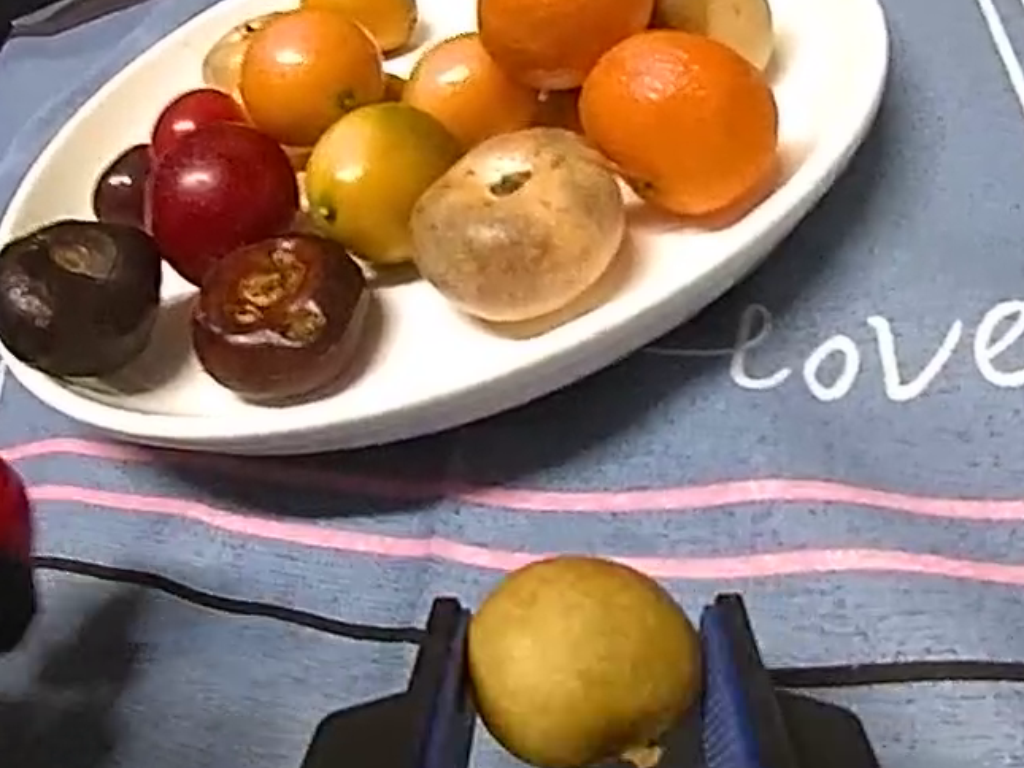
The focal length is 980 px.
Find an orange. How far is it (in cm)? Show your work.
Location: (672, 107)
Edge pixels: (625, 175), (748, 64)
Size in the image = sqrt((748 - 625)^2 + (175 - 64)^2) = 166 px
Physical size: about 3.6 cm
Distance from the camera = focal length * physical size / size in the image = 980 * 3.6 / 166 = 21.3 cm
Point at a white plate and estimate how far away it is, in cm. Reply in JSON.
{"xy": [646, 300], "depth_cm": 16.6}
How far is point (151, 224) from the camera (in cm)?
22.3
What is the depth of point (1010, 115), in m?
0.223
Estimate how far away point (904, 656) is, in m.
0.144
